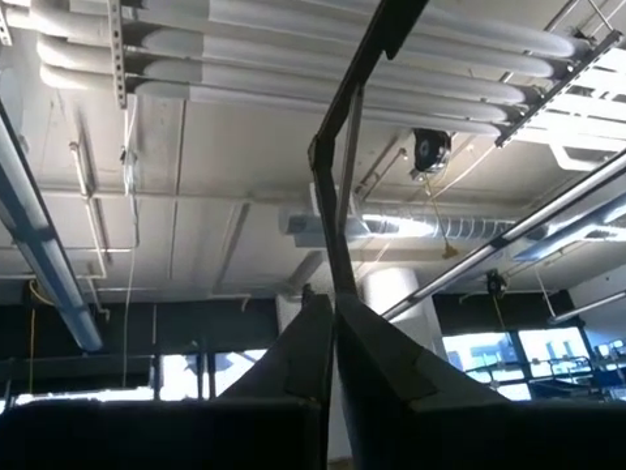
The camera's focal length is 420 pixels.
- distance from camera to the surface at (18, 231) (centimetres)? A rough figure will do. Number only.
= 201
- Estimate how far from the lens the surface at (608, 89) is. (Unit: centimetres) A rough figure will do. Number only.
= 232
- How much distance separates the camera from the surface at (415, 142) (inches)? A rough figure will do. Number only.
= 120
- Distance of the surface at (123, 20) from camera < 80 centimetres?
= nope
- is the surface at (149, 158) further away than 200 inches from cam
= nope
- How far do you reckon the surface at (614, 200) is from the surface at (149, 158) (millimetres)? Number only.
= 3781
